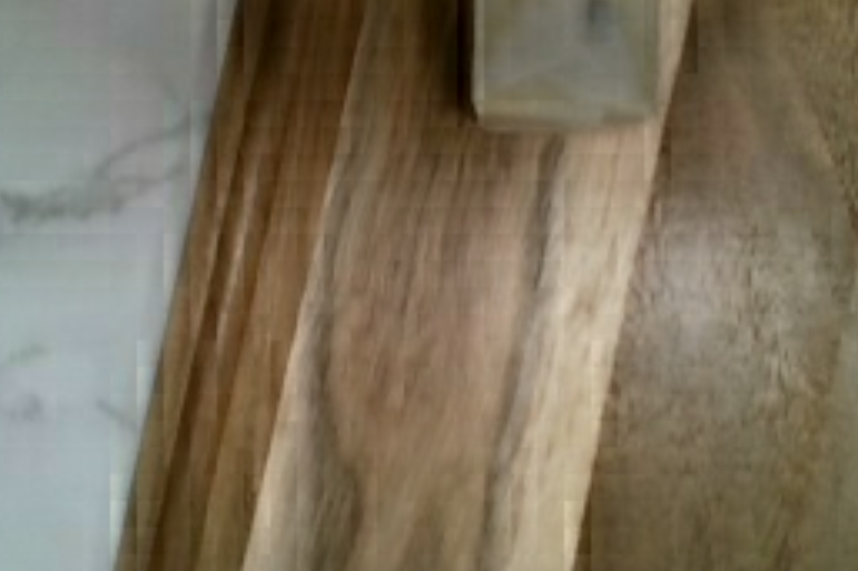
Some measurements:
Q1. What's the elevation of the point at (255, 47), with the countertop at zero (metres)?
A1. Approx. 0.016 meters

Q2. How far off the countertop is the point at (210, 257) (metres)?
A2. Approx. 0.016 meters

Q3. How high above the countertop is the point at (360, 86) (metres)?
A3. Approx. 0.015 meters

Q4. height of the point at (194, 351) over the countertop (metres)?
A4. Approx. 0.016 meters

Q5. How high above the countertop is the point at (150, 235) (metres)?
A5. Approx. 0.000 meters

